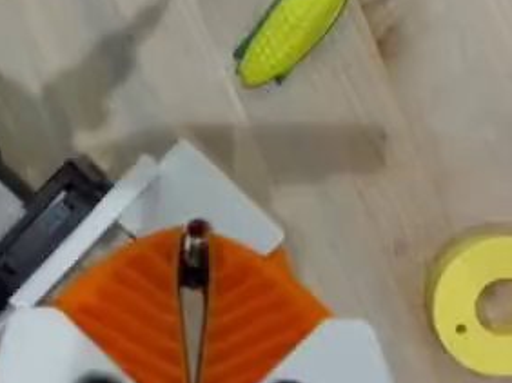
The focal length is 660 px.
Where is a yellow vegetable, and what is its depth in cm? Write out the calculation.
Location: (298, 15)
Edges: (272, 1), (322, 39)
Size in the image = √((322 - 272)² + (39 - 1)²) = 63 px
Real size ≈ 3.7 cm
Distance from the camera = focal length × real size / size in the image = 660 × 3.7 / 63 = 38.8 cm
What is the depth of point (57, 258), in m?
0.237
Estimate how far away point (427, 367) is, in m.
0.433
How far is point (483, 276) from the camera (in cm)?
41.0
